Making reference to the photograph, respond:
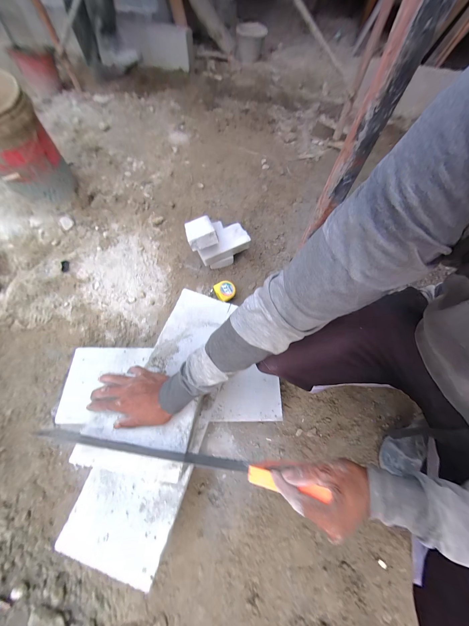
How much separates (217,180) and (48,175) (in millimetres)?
762

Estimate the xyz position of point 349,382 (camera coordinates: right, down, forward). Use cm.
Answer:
(21.9, 13.3, 38.9)

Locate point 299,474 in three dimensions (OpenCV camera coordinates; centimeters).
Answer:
(9.1, 22.4, 28.3)

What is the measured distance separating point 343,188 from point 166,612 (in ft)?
3.14

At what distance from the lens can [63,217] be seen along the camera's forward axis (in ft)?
3.10

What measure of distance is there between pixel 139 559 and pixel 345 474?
42.5 centimetres

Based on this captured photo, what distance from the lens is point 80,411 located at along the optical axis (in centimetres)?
52.8

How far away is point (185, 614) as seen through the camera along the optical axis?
0.46 m

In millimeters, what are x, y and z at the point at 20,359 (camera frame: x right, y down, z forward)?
(-718, 156, 683)

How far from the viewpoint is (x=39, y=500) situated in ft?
1.81

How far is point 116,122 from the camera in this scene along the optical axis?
1313 mm

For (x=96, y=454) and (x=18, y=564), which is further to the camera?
(x=18, y=564)

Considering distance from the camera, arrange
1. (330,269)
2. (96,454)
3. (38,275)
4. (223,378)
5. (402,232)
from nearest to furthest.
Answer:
(402,232), (330,269), (223,378), (96,454), (38,275)

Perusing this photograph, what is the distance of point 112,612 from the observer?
0.47 meters

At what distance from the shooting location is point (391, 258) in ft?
0.55

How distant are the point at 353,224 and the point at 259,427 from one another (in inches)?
24.21

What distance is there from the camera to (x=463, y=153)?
0.12m

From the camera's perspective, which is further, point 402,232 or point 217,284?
point 217,284

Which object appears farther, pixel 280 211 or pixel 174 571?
pixel 280 211

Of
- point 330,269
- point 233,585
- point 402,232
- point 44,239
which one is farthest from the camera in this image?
point 44,239

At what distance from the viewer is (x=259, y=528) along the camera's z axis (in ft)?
1.69

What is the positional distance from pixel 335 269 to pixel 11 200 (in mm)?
1542

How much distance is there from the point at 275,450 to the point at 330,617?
1.105 ft
